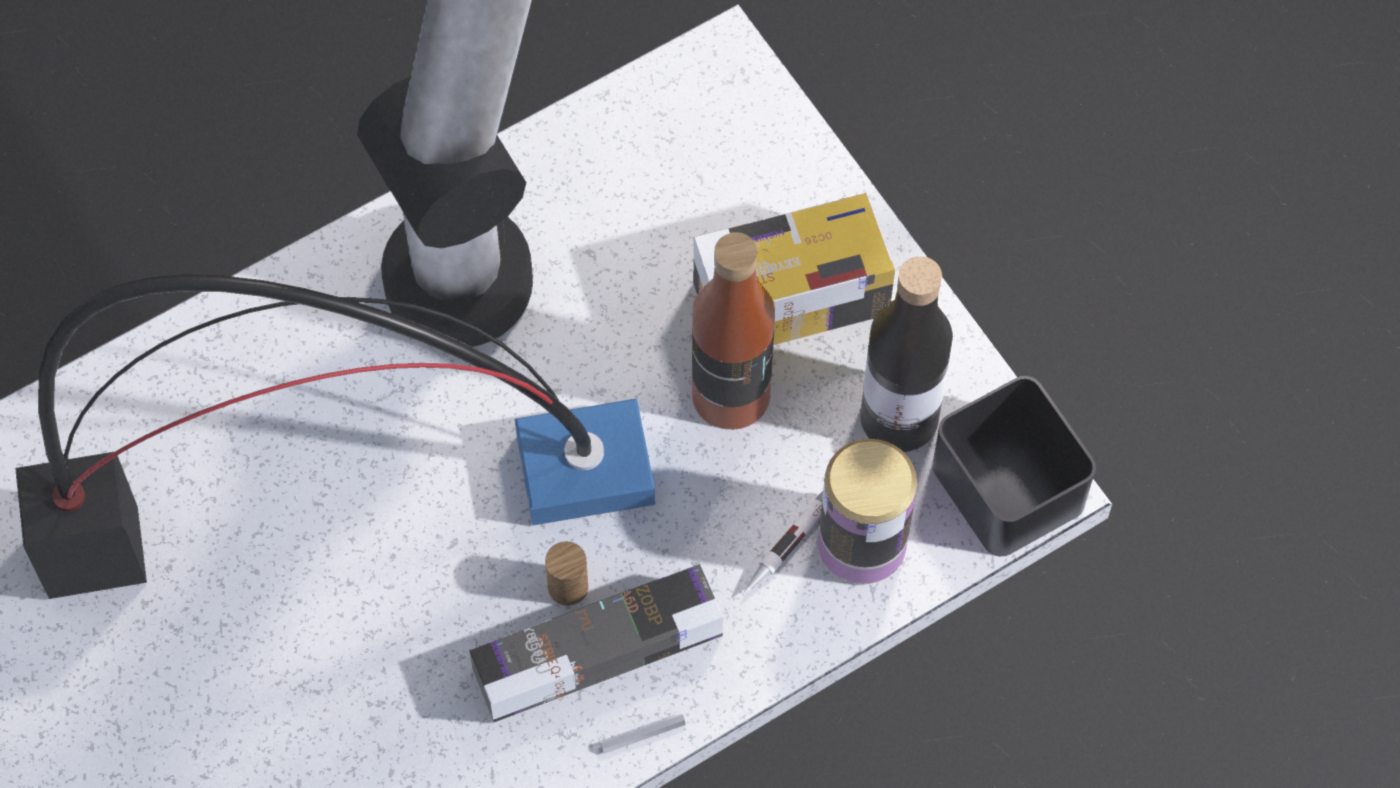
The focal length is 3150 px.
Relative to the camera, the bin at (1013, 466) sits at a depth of 2.4m.
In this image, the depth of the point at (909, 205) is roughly 3.3m.
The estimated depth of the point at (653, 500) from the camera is 2.3m.
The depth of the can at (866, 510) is 2.2m.
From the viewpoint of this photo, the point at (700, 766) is 3.0m away.
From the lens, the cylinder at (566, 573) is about 2.3m away.
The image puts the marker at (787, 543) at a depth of 2.3m.
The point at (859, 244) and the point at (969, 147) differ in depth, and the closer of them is the point at (859, 244).
